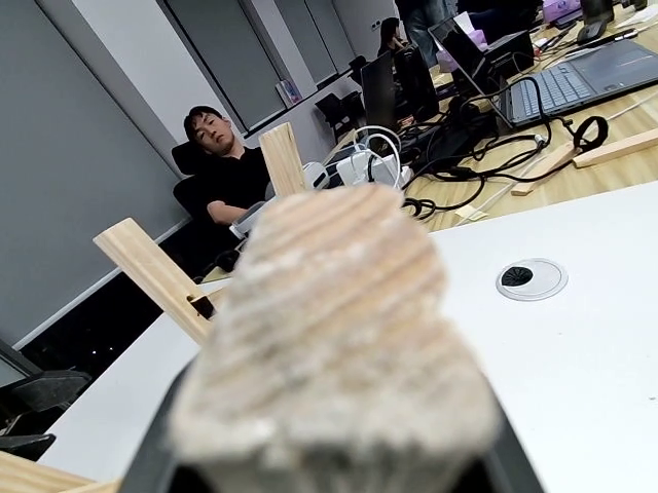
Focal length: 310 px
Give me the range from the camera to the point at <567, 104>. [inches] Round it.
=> 22in
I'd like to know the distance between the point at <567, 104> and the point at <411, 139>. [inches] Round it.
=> 14in
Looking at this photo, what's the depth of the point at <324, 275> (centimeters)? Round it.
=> 7cm
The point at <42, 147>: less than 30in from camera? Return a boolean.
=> False
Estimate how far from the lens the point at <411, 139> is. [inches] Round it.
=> 33in
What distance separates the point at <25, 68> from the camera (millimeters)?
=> 1339mm
